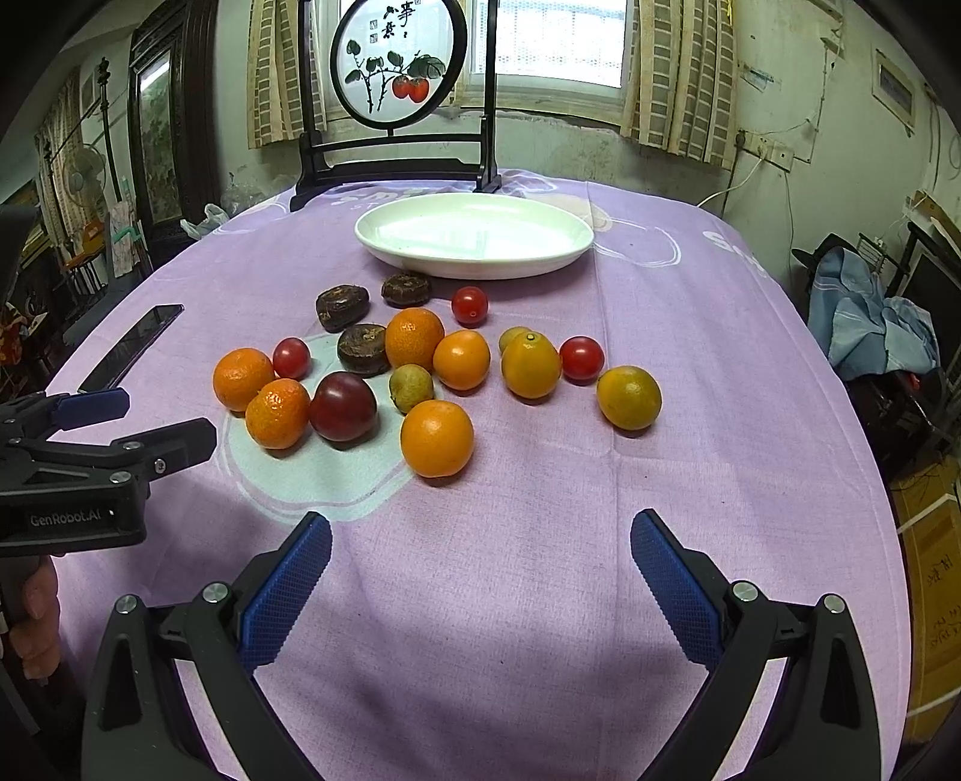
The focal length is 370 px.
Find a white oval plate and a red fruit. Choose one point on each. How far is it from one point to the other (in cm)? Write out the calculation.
White oval plate: at (442, 234), depth ≈ 39.9 cm
Red fruit: at (345, 405), depth ≈ 19.0 cm
Difference in the image plane ≈ 20.4 cm
Depth difference = 39.9 - 19.0 = 20.9 cm
Straight-line distance = sqrt(difference in the image plane^2 + depth difference^2) = sqrt(20.4^2 + 20.9^2) = 29.2 cm
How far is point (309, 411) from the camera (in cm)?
19.4
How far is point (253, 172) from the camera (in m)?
1.129
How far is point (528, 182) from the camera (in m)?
0.574
